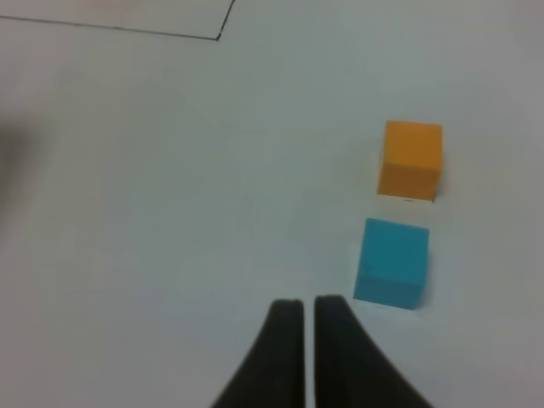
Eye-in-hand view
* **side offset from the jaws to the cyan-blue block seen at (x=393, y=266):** 7 centimeters right.
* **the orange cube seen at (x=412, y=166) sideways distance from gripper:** 9 centimeters right.
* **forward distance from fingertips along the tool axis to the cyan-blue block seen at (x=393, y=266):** 21 centimeters.
